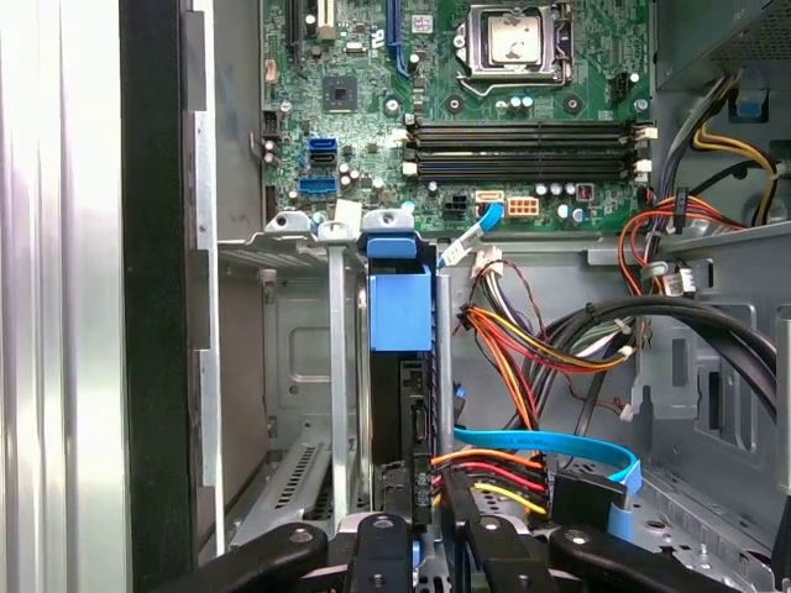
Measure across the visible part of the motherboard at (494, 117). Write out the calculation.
Real size ≈ 24.6 cm
Edges: (263, 117), (649, 117)
Apparent size = 649 - 263 = 386 px
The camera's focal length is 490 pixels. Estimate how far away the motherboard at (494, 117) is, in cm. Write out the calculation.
Distance from the camera = focal length · real size / apparent size = 490 · 24.6 / 386 = 31.2 cm
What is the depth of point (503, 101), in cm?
31.1
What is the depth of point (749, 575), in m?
0.188
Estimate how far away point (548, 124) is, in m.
0.306
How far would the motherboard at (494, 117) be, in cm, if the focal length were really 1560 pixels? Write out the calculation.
Distance from the camera = focal length · real size / apparent size = 1560 · 24.6 / 386 = 99.4 cm
